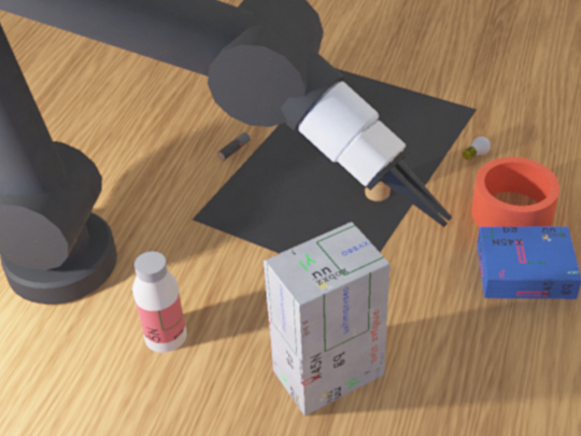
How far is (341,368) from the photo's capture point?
847 mm

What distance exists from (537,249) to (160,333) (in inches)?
16.37

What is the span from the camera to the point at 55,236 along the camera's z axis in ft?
2.99

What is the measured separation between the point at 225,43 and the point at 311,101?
0.10 m

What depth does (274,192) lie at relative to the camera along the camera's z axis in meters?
1.10

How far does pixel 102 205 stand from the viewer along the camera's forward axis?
1096 mm

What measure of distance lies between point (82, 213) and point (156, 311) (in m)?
0.14

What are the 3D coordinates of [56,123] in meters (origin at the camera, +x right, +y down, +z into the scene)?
(-0.320, -0.130, 1.219)

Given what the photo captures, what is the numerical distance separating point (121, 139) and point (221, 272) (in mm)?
287

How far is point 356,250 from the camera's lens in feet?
2.61

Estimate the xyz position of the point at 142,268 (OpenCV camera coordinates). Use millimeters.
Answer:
(-143, 49, 861)

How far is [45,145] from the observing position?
2.926 ft

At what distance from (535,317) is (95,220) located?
0.50 m

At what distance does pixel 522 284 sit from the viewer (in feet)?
3.10

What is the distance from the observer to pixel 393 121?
1193 mm

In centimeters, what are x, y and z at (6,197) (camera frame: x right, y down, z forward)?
(-28.6, -2.1, 90.0)

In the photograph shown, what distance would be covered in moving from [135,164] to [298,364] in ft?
1.45

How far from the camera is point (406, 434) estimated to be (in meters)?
0.85
